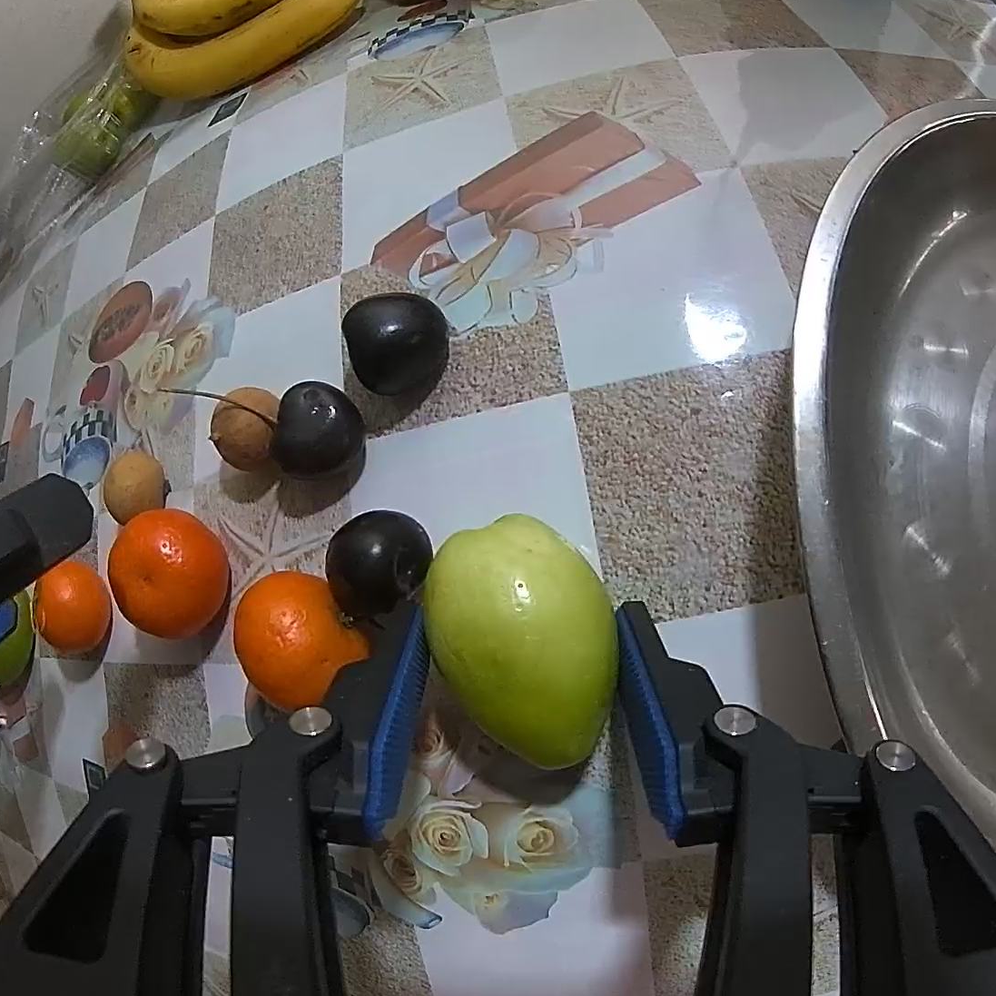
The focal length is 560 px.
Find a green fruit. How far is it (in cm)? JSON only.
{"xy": [519, 614], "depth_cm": 10.0}
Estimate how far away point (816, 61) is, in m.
0.14
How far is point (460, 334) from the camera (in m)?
0.15
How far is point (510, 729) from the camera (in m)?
0.10
